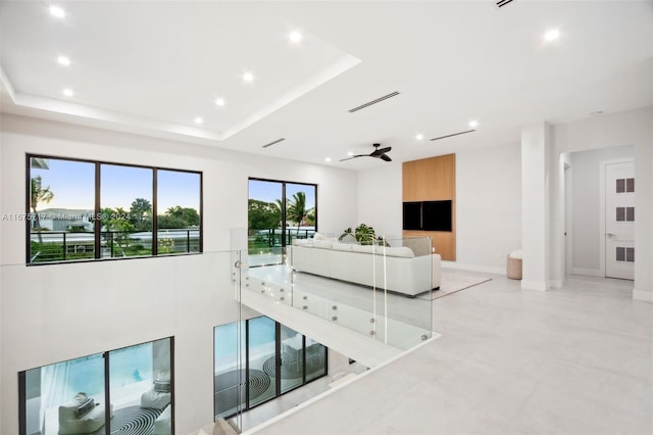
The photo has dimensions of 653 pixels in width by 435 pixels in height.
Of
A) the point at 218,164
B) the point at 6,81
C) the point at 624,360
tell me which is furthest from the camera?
the point at 218,164

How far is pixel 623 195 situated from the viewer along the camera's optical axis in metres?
5.84

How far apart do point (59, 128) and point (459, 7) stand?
619 cm

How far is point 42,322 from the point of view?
4148 mm

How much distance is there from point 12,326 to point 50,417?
209 centimetres

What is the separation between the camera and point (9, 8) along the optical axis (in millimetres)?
2559

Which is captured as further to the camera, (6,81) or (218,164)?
(218,164)

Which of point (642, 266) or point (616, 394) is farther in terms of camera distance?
point (642, 266)

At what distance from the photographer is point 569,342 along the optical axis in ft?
9.16

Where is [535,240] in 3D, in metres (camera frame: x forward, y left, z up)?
(4.98, -3.57, -0.39)

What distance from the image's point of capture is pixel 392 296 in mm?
3334

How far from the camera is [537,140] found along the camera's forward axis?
4.98m

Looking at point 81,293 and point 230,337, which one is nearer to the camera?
point 81,293

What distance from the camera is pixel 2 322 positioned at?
3615mm

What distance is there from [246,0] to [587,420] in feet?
12.1

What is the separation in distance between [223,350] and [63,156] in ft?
15.2

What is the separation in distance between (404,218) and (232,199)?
476 cm

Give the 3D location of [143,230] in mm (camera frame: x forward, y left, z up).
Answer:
(5844, 3676, -256)

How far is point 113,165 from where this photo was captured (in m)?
5.55

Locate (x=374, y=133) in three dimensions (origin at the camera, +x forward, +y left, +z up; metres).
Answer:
(5.61, -0.93, 1.62)

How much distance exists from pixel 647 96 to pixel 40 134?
29.8 feet

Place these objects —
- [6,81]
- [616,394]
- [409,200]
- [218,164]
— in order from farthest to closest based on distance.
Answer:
[409,200], [218,164], [6,81], [616,394]

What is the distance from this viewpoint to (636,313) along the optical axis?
142 inches
